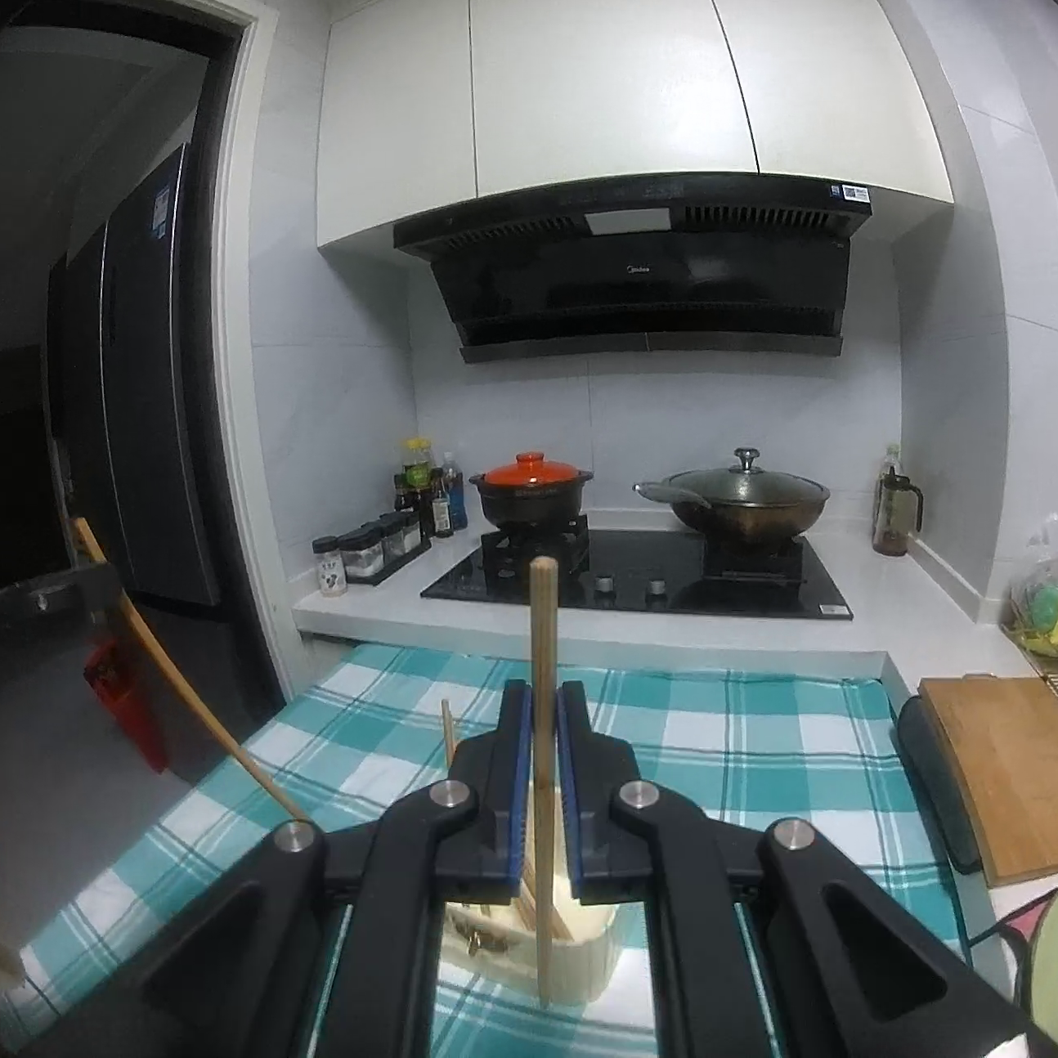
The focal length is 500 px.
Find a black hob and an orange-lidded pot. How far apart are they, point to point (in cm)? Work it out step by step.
Black hob: at (631, 576), depth ≈ 91.1 cm
Orange-lidded pot: at (533, 490), depth ≈ 92.6 cm
Gap in the image plane ≈ 24.0 cm
Depth gap = 92.6 - 91.1 = 1.5 cm
Straight-line distance = √(gap in the image plane² + depth gap²) = √(24.0² + 1.5²) = 24.0 cm
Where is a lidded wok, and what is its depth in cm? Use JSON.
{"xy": [746, 499], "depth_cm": 77.1}
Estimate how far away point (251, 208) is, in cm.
64.1
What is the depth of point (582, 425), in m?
1.196
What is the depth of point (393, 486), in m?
1.210
